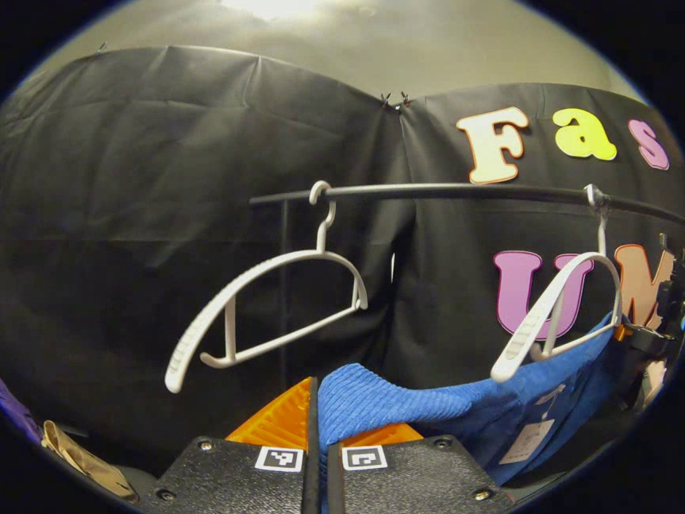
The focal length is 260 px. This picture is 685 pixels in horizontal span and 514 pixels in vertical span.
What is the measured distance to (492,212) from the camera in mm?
706

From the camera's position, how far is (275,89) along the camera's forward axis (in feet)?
1.958

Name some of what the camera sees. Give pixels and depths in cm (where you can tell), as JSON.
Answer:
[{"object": "garment", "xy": [418, 407]}, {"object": "black rail", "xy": [450, 191], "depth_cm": 23.6}, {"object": "empty white hanger", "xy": [268, 307]}, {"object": "paper tag", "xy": [524, 442]}]

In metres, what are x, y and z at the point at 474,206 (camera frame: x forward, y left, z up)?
(0.761, -0.446, 0.195)

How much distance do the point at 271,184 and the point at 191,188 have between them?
195mm

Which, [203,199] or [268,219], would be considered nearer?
[203,199]

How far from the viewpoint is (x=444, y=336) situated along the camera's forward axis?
769mm

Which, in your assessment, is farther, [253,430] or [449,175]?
[449,175]

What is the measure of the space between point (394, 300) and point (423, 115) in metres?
0.955

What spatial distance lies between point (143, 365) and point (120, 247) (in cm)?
26.0

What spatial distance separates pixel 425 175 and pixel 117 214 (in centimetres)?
99.9

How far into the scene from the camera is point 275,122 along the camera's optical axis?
1.903 ft

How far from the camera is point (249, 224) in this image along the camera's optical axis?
0.500 metres

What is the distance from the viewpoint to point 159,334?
14.21 inches

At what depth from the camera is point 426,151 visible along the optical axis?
0.945 metres

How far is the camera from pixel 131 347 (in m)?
0.320

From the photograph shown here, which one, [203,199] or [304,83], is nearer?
[203,199]

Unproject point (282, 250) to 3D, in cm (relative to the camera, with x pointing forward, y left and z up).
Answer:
(28.8, 6.9, 0.9)
